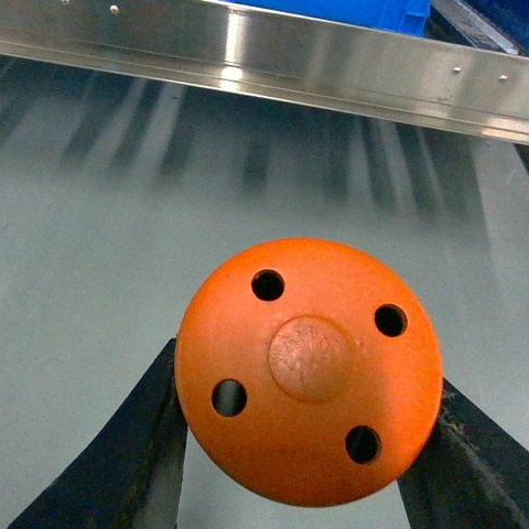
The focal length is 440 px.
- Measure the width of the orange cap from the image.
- 1.7 in
